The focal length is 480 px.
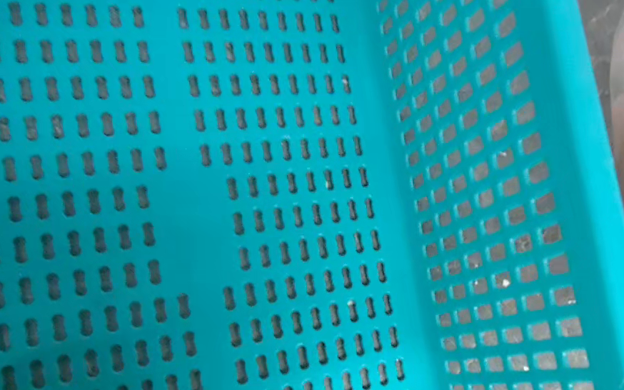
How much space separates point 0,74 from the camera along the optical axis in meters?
0.226

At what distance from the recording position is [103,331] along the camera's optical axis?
0.205 metres

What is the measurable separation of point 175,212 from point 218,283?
3.4 centimetres

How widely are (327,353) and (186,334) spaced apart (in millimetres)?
61

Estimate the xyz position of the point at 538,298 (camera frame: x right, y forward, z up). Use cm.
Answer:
(8.4, 16.4, -3.6)

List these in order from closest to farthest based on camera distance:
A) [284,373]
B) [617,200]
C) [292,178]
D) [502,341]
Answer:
[617,200] < [502,341] < [284,373] < [292,178]

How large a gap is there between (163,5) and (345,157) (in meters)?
0.101

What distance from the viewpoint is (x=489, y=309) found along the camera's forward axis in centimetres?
18.9

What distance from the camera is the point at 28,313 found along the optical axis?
0.665 ft

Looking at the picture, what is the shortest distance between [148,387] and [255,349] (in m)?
0.044

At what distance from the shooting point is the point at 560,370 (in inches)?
5.99

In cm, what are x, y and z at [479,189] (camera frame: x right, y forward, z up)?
(6.9, 19.1, 0.2)

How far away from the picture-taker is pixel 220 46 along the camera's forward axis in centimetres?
24.8

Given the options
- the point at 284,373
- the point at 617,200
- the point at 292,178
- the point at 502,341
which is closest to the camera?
the point at 617,200

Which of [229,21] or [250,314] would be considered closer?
[250,314]

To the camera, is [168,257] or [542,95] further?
[168,257]

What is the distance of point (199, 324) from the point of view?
8.31 inches

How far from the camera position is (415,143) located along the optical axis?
23.1 cm

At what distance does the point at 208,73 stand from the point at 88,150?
0.195 feet

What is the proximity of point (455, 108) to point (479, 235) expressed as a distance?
0.169 ft

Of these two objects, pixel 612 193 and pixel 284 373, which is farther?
pixel 284 373

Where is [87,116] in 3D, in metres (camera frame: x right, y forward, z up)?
(-0.090, 0.227, 0.027)

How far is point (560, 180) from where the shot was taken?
0.154 metres
